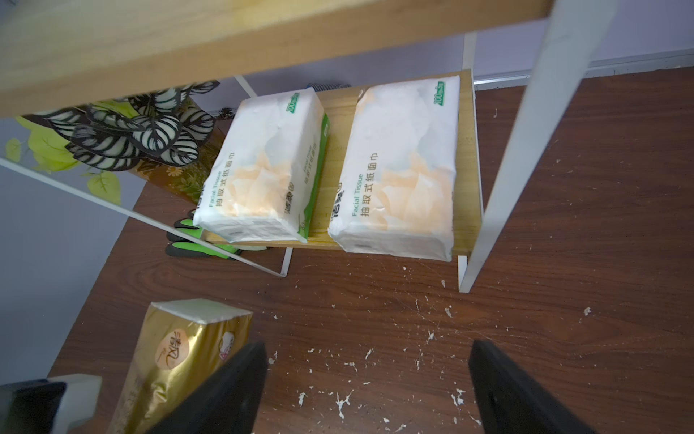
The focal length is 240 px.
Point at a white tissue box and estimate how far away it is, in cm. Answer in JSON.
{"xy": [394, 201], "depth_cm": 17.2}
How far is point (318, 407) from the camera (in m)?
0.328
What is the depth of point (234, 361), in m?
0.077
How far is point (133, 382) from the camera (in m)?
0.220
